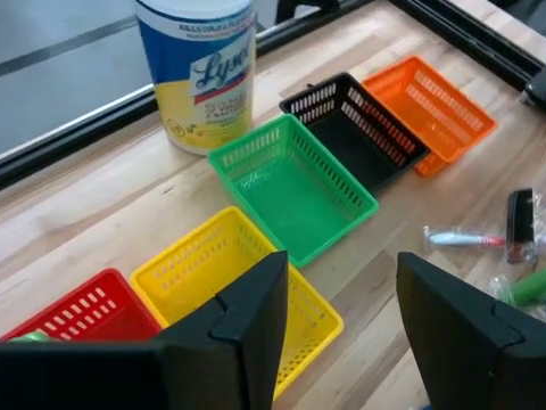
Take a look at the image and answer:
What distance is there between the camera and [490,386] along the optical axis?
0.187 ft

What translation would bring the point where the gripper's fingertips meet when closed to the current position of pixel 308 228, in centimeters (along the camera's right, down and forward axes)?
(2.1, 0.6, 30.7)

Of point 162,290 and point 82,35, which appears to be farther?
point 82,35

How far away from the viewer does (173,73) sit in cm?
34.9

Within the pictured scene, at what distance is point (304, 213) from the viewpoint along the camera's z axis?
0.425 m

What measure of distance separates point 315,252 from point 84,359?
1.027 feet

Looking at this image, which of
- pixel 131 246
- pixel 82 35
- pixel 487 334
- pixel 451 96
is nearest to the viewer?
pixel 487 334

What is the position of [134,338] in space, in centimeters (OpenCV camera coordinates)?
(-12.5, 12.2, 34.5)

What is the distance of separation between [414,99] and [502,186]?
175 millimetres

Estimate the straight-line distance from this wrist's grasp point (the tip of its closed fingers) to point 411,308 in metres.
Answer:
0.025

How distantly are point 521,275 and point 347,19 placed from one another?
0.488 meters

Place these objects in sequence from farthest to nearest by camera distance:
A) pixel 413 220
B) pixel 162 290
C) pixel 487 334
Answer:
pixel 413 220
pixel 162 290
pixel 487 334

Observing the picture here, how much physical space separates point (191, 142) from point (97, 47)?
189.8cm

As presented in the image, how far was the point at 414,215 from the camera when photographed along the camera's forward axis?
43.7 centimetres

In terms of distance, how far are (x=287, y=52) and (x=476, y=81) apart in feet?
1.031

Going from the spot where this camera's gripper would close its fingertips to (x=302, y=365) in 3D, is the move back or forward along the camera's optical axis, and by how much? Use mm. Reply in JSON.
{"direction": "forward", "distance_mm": 185}

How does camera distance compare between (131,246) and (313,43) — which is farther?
(313,43)

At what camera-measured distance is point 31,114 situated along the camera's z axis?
5.672 ft

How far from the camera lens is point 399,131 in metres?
0.443

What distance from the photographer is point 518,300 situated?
14.54 inches

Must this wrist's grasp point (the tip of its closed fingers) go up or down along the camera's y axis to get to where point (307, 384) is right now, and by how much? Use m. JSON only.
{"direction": "down", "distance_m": 0.145}

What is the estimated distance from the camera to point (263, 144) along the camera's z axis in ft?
1.403

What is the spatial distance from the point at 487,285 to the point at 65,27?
92.35 inches

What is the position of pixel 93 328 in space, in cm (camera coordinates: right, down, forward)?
(-16.1, 11.2, 34.6)

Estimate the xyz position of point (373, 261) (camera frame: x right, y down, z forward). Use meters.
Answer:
(0.113, 0.063, 0.403)

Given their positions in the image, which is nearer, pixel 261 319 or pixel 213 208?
pixel 261 319

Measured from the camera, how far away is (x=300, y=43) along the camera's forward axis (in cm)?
58.2
